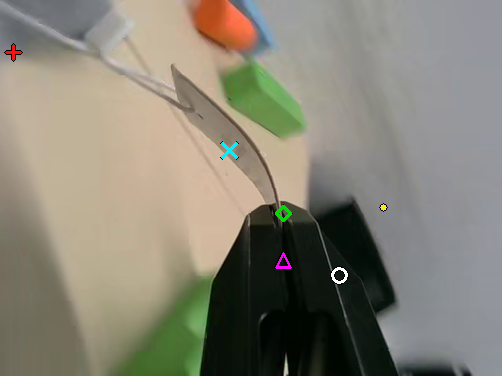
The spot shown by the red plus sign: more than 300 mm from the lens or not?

no

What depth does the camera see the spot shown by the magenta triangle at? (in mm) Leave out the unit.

68

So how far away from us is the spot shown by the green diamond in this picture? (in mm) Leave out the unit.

82

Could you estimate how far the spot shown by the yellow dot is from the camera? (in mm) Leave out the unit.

830

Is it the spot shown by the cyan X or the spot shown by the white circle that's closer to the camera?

spot shown by the white circle

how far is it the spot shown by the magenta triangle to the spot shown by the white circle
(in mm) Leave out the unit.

12

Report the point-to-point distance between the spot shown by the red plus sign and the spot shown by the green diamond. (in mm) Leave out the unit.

156

